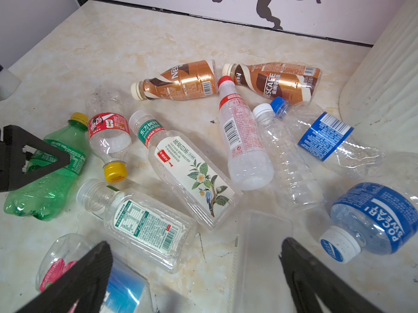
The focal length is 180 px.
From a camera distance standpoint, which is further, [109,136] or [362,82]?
[362,82]

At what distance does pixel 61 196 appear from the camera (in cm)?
24.7

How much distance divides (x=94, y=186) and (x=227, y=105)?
22.5cm

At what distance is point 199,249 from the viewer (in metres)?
0.241

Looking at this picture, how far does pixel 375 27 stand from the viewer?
1.355 feet

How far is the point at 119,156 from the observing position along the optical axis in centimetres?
27.0

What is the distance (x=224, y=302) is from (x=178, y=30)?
530mm

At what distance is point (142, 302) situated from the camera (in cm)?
21.7

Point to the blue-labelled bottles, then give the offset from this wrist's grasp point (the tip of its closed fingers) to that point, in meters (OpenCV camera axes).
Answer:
(375, 216), offset (0.181, 0.012, 0.104)

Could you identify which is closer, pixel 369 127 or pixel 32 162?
pixel 32 162

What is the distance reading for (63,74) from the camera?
1.248ft

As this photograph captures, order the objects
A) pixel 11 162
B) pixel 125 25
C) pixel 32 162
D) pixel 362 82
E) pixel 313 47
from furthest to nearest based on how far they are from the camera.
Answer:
pixel 125 25
pixel 313 47
pixel 362 82
pixel 32 162
pixel 11 162

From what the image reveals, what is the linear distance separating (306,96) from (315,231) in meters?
0.188

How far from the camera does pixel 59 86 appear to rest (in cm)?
36.6

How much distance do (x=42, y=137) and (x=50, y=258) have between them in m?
0.236

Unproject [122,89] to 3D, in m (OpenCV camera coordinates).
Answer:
(-0.188, -0.137, 0.360)

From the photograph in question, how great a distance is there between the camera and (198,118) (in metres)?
0.329

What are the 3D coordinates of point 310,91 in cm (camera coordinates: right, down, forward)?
(15.7, -9.7, 28.5)
